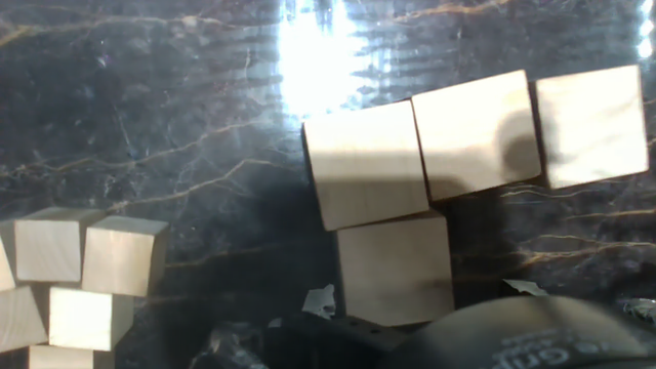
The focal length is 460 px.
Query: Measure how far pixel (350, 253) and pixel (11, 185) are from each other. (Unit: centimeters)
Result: 17.9 centimeters.
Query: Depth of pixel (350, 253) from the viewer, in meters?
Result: 0.207 meters.
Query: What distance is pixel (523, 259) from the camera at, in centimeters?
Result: 26.5 centimeters.
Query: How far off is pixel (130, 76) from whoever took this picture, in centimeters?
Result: 23.7 centimeters.
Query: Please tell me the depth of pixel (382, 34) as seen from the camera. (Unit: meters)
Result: 0.243 meters.
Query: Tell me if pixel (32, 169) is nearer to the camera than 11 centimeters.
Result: Nope.
